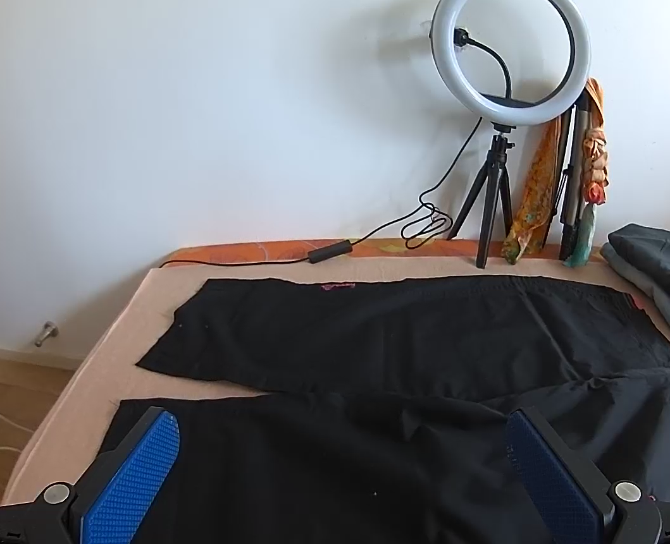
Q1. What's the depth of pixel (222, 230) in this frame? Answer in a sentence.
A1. It's roughly 69.6 cm from the lens.

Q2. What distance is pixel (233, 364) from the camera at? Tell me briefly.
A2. Somewhere near 39.3 cm.

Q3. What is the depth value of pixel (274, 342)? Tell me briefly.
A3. Estimated at 42.4 cm.

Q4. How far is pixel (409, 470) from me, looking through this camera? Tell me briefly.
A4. Approximately 25.4 cm.

